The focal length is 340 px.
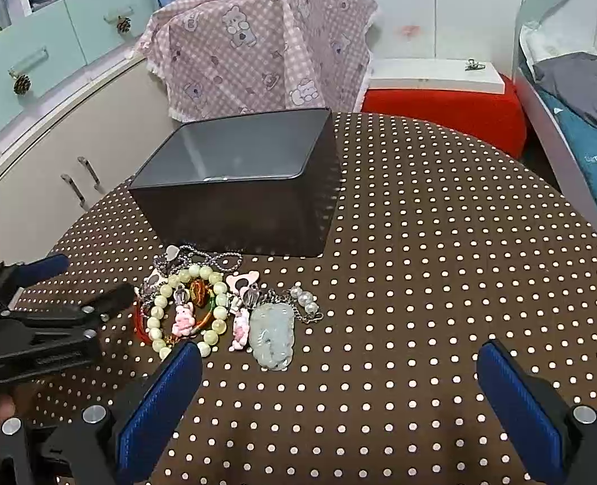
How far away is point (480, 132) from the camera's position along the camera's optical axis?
1189mm

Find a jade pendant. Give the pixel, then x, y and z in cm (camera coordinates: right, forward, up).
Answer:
[274,329], at (-1.5, 19.8, -5.0)

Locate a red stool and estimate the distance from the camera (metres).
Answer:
(446, 111), 1.176 metres

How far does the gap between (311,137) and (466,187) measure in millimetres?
133

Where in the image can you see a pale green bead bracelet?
(166, 299)

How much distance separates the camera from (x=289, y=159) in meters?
0.206

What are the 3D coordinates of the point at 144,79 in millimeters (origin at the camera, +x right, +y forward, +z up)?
(-484, 895, 492)

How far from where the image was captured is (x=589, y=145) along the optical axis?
665 millimetres

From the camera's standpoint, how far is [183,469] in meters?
0.152

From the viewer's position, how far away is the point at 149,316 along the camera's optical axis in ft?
0.759

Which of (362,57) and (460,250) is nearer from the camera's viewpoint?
(460,250)

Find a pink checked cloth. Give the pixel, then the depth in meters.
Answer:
(261, 51), 0.846 meters

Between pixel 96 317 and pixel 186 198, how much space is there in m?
0.099

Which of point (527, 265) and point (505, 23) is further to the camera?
point (505, 23)

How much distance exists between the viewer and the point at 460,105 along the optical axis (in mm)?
1137

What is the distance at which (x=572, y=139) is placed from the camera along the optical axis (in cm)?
71.4

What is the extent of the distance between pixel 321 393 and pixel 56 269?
9.79 inches

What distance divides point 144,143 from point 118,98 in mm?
172

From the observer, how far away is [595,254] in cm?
17.9

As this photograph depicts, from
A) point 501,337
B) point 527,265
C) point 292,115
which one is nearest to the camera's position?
point 501,337

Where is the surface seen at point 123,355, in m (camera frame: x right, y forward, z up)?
(-0.127, 0.214, -0.079)
